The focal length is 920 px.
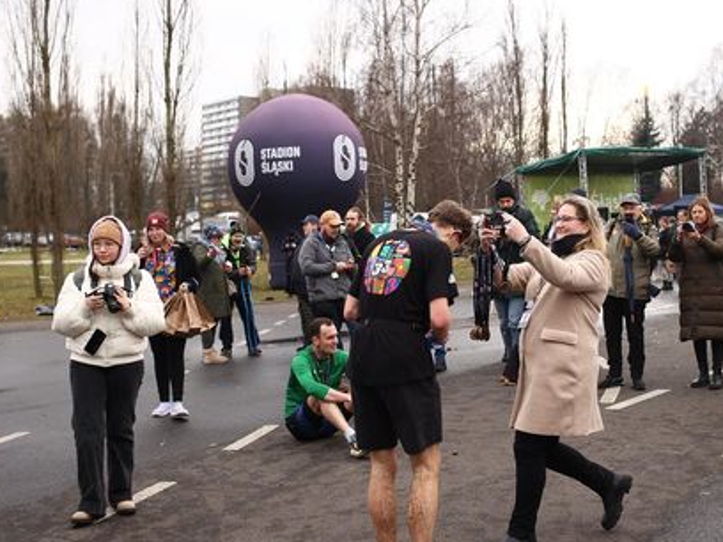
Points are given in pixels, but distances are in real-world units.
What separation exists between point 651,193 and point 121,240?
3247 cm

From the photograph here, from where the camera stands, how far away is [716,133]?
68.9 metres

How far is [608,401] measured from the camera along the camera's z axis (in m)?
8.62

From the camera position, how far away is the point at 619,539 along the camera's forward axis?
15.9 feet

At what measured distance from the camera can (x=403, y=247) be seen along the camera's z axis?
4.30 metres

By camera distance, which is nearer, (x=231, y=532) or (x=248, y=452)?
(x=231, y=532)

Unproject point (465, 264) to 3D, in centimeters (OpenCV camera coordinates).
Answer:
(421, -25, 3728)

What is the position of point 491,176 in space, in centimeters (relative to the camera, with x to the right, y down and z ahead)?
(673, -490, 4732)

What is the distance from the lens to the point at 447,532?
5134 millimetres

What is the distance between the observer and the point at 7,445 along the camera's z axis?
811 centimetres

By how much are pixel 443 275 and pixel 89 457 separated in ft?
8.84

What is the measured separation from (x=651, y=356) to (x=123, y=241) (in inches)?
305

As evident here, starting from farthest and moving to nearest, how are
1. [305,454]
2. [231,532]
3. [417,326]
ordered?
[305,454] → [231,532] → [417,326]

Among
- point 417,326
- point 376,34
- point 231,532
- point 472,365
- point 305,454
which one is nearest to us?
point 417,326

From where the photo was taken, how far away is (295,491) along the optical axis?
6.17 meters

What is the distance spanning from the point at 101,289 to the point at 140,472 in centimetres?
183

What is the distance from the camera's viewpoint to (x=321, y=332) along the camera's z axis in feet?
24.1

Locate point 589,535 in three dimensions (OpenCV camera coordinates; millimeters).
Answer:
(1220, 1418, 4929)

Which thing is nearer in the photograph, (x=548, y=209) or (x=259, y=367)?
(x=259, y=367)

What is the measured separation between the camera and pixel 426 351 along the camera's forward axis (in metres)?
4.31

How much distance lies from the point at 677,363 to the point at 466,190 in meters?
35.4

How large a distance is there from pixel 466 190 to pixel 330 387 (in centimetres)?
3901
